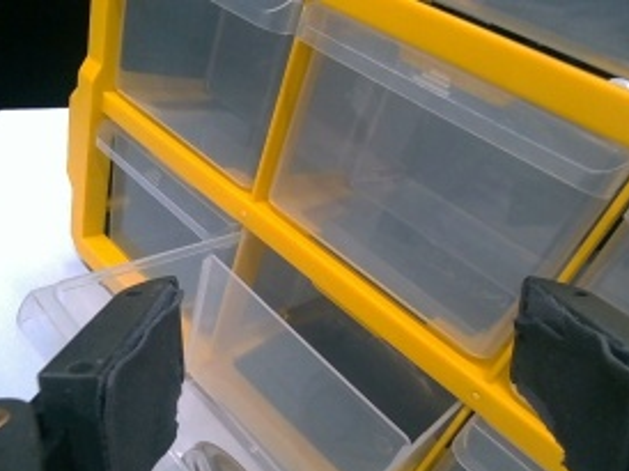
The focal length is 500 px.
Q1. How wide is the drawer near (448,184), for grasping purposes? A rough figure will do.
A1. 8cm

